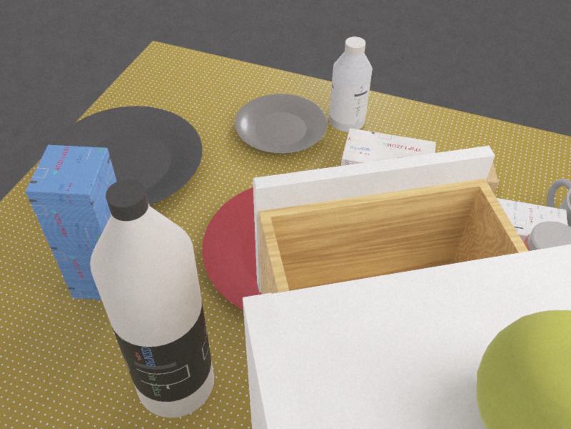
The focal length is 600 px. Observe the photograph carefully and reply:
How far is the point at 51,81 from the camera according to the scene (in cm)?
264.7

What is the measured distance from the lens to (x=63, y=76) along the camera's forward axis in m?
2.676

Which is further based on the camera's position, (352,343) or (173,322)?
(173,322)

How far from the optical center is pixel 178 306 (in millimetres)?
523

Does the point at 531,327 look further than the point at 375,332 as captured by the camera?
No

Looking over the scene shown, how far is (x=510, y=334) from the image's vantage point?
285mm

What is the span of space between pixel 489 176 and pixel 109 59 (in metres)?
2.273

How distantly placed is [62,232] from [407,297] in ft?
1.442

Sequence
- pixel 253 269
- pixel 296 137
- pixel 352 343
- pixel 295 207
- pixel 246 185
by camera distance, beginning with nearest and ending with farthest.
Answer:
pixel 352 343, pixel 295 207, pixel 253 269, pixel 246 185, pixel 296 137

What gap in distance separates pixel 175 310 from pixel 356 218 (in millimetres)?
176

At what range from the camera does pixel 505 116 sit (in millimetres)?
2522

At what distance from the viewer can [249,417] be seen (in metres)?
0.665

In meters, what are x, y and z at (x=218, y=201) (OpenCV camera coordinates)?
(-0.098, -0.018, 0.882)

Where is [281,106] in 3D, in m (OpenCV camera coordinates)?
(-0.007, -0.183, 1.018)

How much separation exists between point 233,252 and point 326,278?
0.279m

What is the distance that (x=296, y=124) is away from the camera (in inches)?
39.15

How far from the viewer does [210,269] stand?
0.779m
